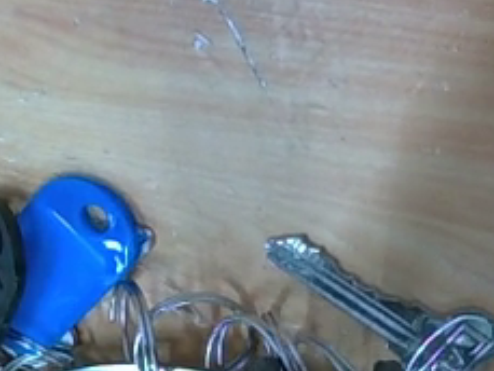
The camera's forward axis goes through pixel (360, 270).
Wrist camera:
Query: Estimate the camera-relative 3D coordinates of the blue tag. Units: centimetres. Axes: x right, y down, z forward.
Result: (-5.2, -0.7, 15.5)
